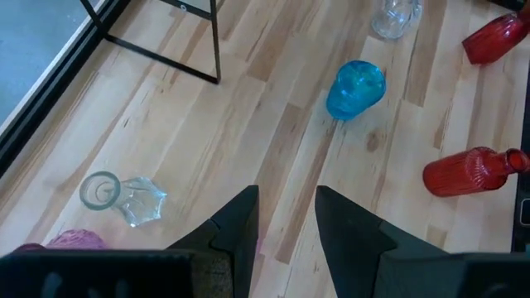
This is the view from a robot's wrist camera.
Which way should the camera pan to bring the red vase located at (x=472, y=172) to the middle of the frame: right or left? right
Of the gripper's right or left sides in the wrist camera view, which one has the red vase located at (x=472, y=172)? right
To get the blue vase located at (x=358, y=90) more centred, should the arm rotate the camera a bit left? no
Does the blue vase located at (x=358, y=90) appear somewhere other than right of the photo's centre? no
